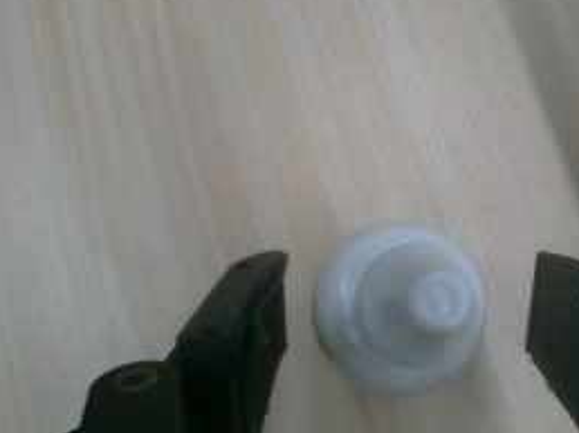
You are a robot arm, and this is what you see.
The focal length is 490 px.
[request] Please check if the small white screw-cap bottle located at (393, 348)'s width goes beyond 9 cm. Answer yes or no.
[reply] no
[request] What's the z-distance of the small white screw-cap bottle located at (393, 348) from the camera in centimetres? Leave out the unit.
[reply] 12.4
